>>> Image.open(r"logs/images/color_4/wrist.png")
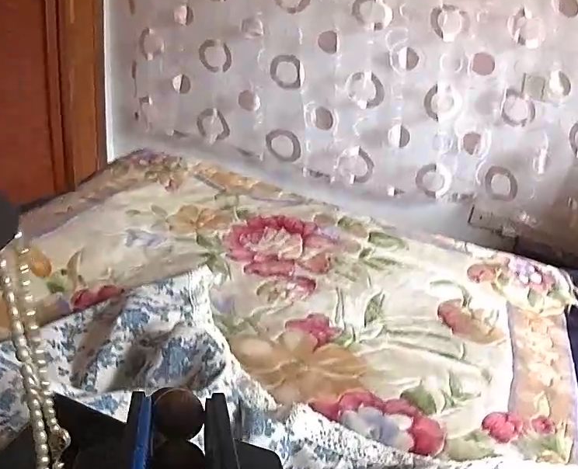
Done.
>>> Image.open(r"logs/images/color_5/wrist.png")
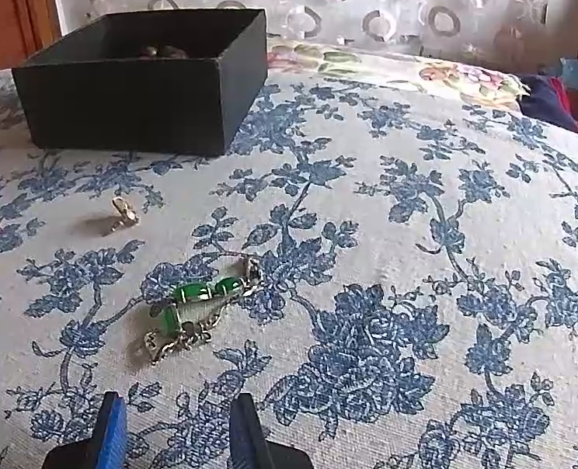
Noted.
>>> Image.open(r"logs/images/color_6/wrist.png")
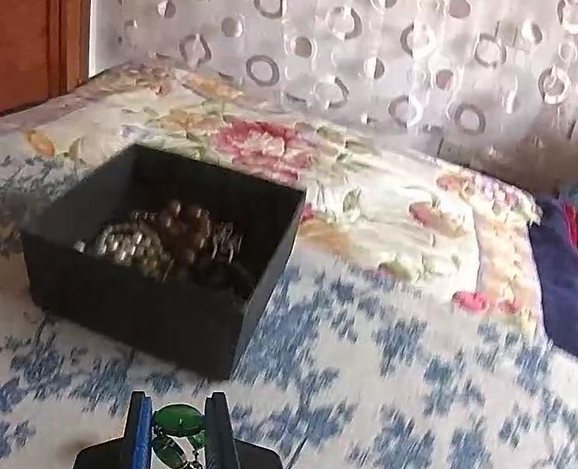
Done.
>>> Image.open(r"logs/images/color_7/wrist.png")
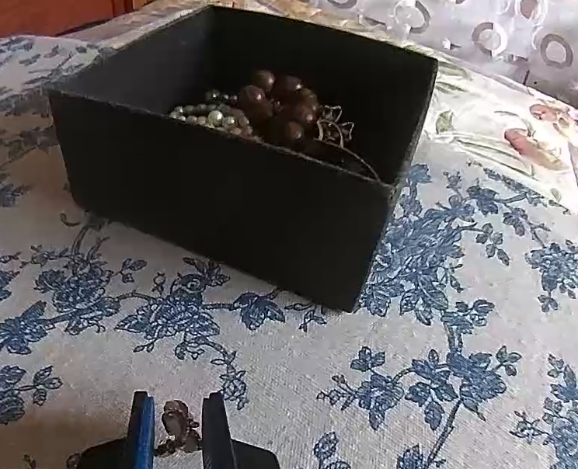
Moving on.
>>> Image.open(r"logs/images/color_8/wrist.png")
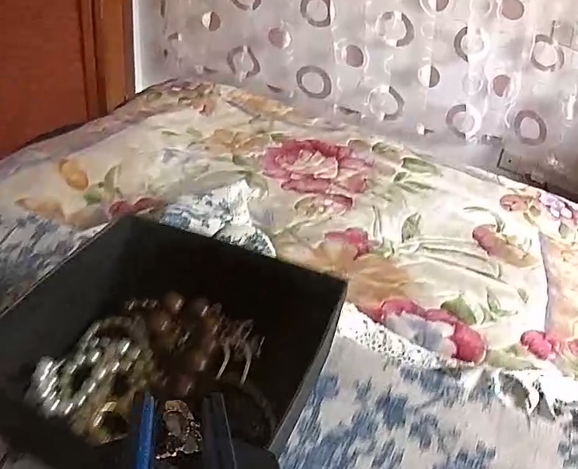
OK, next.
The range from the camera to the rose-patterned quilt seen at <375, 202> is 3 ft.
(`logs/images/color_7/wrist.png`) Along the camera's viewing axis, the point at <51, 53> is 1 ft out.
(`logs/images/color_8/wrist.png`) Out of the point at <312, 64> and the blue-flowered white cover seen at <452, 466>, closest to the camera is the blue-flowered white cover seen at <452, 466>.
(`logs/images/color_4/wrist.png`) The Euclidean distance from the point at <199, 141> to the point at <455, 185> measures 4 ft.
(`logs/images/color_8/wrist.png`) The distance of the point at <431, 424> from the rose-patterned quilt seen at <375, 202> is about 3 ft.
